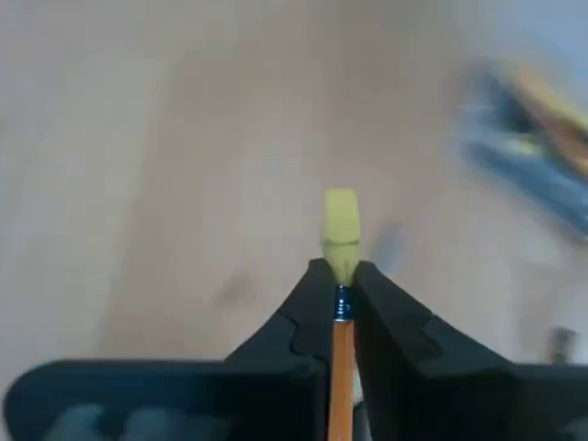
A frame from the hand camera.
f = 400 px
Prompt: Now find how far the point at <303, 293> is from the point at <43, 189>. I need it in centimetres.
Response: about 14.3 cm

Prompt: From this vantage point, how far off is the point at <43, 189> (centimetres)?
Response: about 17.2 cm

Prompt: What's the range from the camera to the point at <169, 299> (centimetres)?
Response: about 17.8 cm

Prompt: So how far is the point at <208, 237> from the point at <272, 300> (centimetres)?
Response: about 4.4 cm

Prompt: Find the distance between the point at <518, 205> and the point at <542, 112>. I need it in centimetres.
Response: about 10.9 cm

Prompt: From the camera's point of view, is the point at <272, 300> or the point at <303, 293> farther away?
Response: the point at <272, 300>

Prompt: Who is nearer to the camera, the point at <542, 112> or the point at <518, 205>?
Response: the point at <518, 205>

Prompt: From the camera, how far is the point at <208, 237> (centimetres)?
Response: about 19.4 cm

